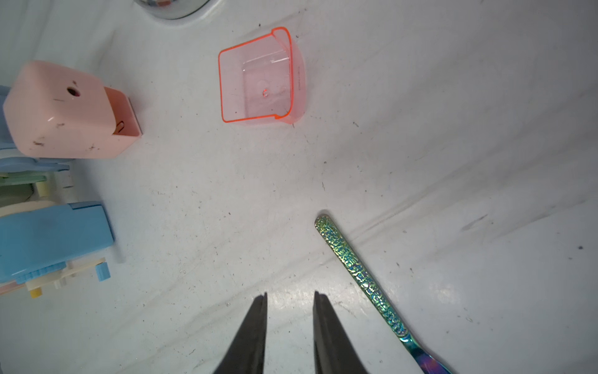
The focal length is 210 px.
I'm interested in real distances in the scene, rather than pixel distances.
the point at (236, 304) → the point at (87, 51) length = 0.329m
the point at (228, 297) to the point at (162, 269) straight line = 0.091m
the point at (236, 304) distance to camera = 0.212m
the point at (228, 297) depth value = 0.215m
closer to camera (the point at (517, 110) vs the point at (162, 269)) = The point at (517, 110)
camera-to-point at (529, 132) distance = 0.127m
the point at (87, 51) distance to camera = 0.254m
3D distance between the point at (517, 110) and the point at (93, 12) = 0.413m
